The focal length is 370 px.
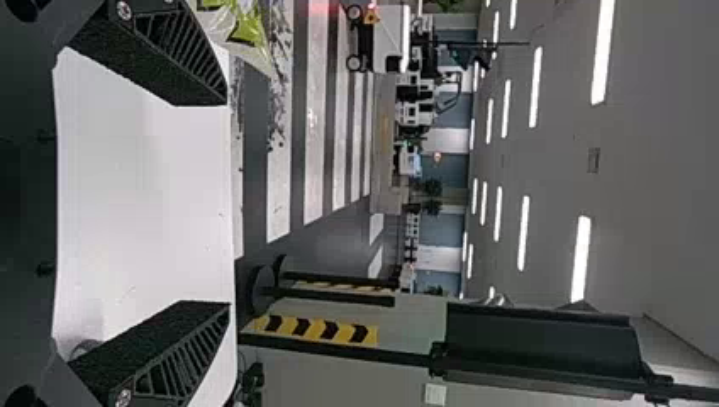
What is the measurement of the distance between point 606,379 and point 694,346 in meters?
1.472

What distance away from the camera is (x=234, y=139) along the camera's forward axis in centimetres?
201.2

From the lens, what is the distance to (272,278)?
248.4cm

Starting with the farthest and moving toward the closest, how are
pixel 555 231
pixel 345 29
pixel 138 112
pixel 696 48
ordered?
pixel 555 231 > pixel 345 29 > pixel 696 48 > pixel 138 112

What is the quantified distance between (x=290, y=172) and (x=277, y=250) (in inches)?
23.99

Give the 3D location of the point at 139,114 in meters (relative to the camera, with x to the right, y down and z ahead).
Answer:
(-0.249, -0.097, 0.405)

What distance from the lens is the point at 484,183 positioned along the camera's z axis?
10.828 m

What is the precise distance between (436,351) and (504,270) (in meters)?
6.429

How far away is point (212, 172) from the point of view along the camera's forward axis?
546 mm

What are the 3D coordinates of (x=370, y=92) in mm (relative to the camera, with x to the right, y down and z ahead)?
(84, -1766, 5938)

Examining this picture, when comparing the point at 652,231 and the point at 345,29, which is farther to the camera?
the point at 345,29

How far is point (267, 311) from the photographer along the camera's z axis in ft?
7.982

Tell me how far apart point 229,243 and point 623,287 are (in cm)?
340.9

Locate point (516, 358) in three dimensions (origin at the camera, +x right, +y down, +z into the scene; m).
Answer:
(0.588, 0.612, 1.426)

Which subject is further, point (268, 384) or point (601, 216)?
point (601, 216)

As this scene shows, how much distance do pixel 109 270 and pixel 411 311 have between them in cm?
243.4

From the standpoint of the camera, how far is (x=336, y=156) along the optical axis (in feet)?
13.656

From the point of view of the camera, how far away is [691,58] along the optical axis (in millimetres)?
2413

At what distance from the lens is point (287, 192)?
2791 millimetres

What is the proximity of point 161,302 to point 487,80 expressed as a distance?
1139.3cm

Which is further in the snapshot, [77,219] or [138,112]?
[138,112]

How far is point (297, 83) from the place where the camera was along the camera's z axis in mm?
2866

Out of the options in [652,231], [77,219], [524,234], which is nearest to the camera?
[77,219]
